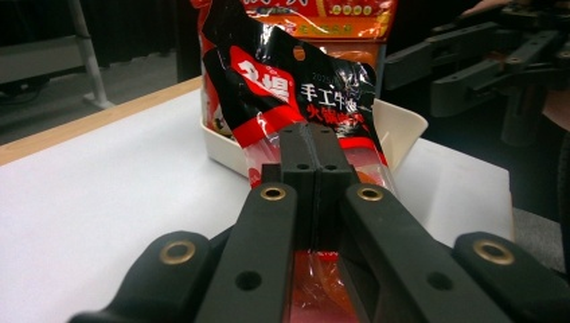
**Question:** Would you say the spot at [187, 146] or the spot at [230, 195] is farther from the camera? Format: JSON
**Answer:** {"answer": "spot at [187, 146]"}

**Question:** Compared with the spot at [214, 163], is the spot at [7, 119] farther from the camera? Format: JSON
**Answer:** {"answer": true}

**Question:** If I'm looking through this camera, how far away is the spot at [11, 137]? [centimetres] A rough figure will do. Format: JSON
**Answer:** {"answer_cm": 139}

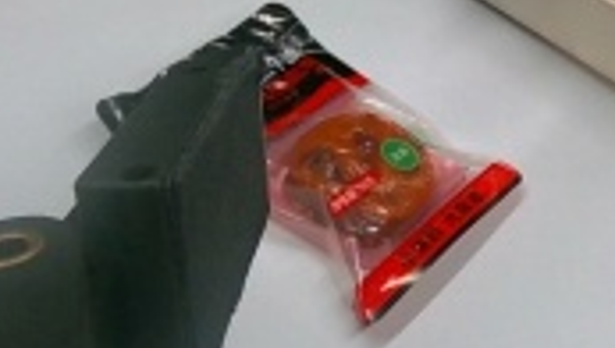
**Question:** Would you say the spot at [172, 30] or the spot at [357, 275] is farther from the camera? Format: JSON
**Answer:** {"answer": "spot at [172, 30]"}

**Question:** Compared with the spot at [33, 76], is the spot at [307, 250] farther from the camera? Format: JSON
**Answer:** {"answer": false}

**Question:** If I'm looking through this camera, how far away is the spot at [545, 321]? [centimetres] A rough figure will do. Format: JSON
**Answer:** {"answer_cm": 30}

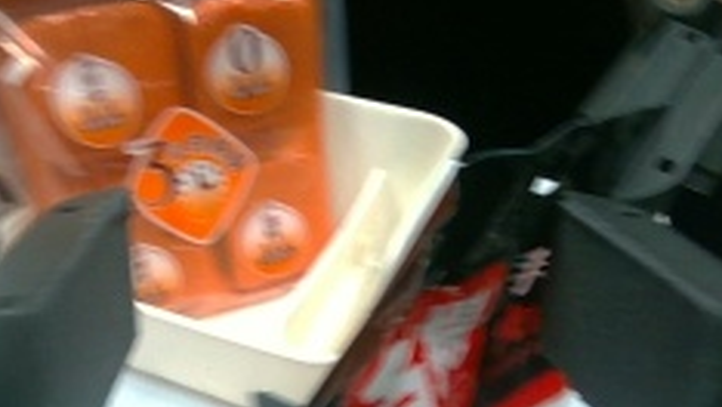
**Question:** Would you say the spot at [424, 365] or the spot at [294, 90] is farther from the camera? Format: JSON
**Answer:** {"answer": "spot at [294, 90]"}

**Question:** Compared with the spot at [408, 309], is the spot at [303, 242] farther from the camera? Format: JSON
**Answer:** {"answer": true}

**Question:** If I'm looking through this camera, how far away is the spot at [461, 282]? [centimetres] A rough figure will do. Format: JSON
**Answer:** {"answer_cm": 11}

